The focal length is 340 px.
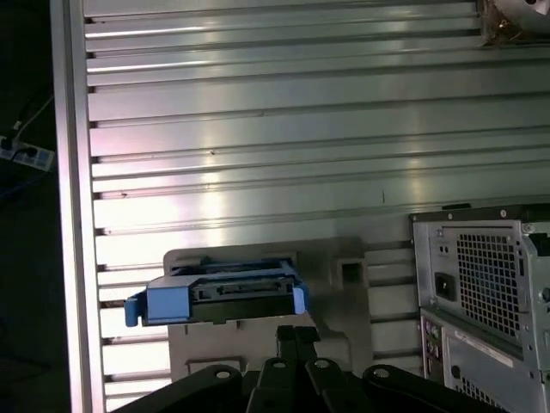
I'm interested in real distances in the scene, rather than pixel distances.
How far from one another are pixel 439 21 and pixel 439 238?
0.828 feet

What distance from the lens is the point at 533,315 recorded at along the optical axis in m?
0.21

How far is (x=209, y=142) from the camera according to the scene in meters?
0.38

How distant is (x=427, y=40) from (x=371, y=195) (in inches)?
7.56

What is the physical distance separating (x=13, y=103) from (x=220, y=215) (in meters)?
1.25

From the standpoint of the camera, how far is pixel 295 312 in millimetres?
217

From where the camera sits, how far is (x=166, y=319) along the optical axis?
0.21 metres

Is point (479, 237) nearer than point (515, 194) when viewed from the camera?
Yes

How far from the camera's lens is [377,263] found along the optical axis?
37.7 centimetres

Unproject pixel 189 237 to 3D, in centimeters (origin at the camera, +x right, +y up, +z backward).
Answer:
(-9.2, -2.8, -37.4)

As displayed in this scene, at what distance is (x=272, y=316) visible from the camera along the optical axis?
218mm

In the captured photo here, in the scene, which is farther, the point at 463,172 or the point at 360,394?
the point at 463,172

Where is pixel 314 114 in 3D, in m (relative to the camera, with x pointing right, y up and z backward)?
(0.046, 0.108, -0.382)

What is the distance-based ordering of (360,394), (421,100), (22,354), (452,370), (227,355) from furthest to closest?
(22,354) > (421,100) > (227,355) > (452,370) > (360,394)

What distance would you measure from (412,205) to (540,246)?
0.17 metres

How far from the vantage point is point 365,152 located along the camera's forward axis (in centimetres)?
38.1

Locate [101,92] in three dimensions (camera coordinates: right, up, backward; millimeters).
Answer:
(-193, 134, -380)

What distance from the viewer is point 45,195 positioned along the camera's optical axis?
1177 millimetres

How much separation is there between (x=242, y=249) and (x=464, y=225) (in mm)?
216

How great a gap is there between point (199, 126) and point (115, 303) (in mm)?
216

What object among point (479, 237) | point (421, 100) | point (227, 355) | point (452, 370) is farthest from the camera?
point (421, 100)

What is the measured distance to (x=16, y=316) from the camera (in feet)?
3.82
